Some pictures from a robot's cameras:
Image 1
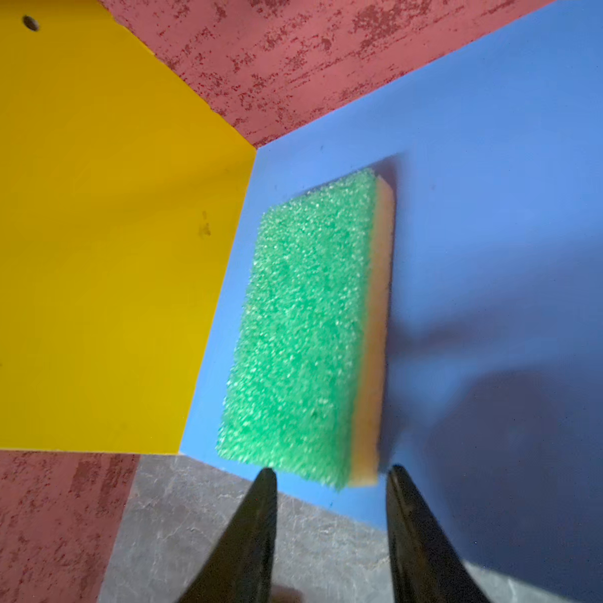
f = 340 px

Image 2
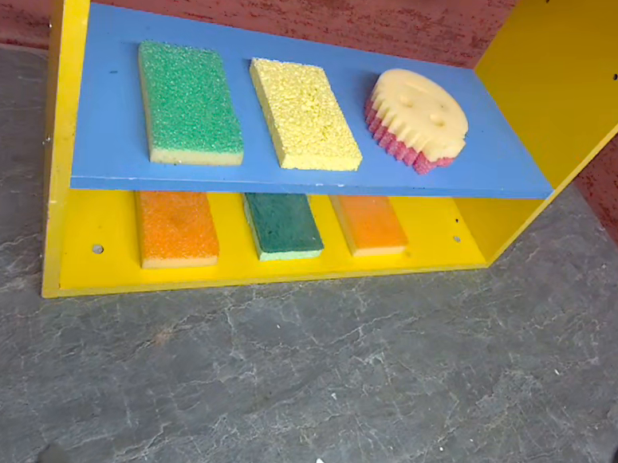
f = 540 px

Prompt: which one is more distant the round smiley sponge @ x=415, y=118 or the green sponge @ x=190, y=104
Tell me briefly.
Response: The round smiley sponge.

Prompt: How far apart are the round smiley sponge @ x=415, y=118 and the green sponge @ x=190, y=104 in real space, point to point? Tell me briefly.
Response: Somewhere around 20.9 centimeters.

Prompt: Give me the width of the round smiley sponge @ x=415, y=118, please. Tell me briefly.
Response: Close to 10.0 centimeters.

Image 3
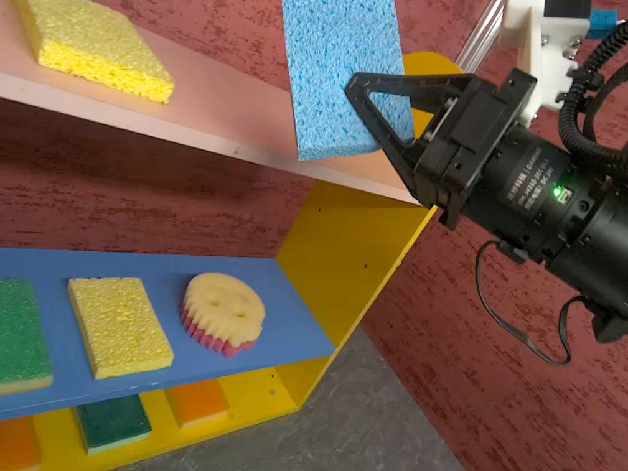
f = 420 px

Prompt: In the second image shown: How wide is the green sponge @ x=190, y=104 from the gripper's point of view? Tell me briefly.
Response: Just about 6.9 centimeters.

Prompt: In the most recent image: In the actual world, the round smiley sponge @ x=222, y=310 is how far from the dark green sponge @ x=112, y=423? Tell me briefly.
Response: About 17.8 centimeters, straight-line.

